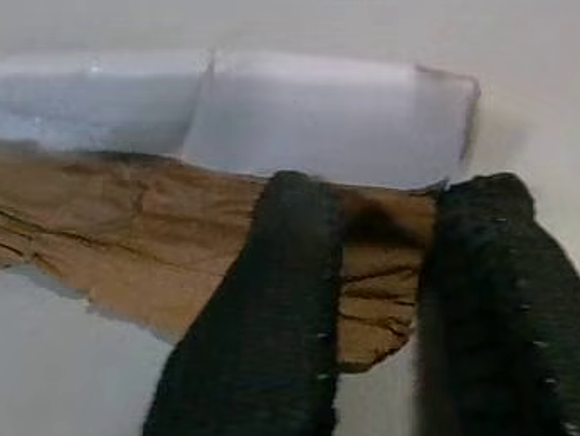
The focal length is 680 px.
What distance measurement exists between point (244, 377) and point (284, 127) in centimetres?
6.2

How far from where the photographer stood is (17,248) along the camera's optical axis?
4.85 inches

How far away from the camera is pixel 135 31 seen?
125 mm

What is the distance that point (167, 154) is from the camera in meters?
0.13

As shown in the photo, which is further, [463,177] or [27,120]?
[27,120]

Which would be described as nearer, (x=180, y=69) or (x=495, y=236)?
(x=495, y=236)

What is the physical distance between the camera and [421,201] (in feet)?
0.35

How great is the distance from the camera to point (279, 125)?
11.8 centimetres

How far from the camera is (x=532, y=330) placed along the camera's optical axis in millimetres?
65

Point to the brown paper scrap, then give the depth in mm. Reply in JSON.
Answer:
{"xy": [145, 229], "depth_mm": 120}

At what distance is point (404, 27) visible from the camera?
11.3 cm

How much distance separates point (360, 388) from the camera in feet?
0.31

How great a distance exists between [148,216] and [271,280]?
54 millimetres

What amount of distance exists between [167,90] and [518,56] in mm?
62

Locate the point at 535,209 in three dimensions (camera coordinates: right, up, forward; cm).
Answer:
(3.5, 0.1, 9.6)

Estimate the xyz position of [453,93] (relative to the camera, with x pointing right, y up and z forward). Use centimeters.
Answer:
(2.6, 2.0, 10.7)
